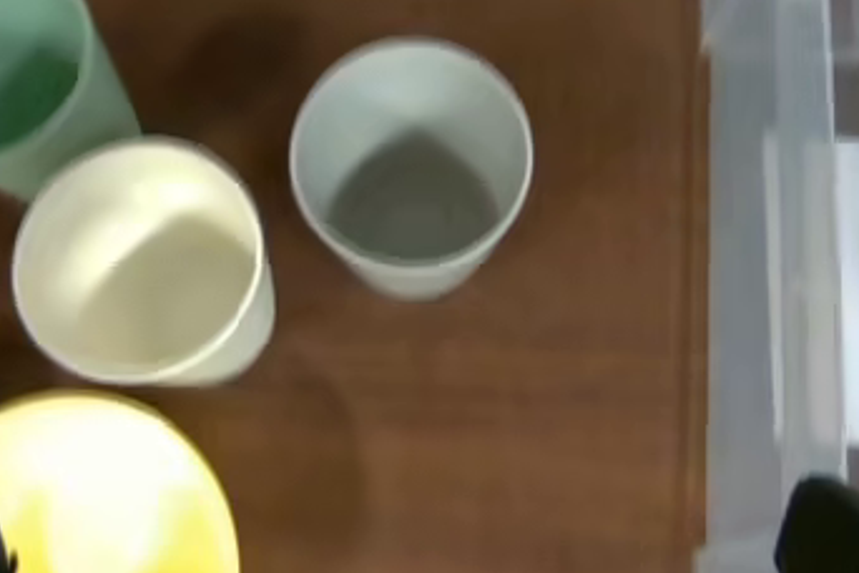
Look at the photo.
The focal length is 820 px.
Question: gap between jaw tips and the grey cup at pixel (410, 167) in m? Format: JSON
Answer: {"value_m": 0.251}

Question: Robot, how far are your fingertips from the container at pixel (802, 159) in m? Format: JSON
Answer: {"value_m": 0.158}

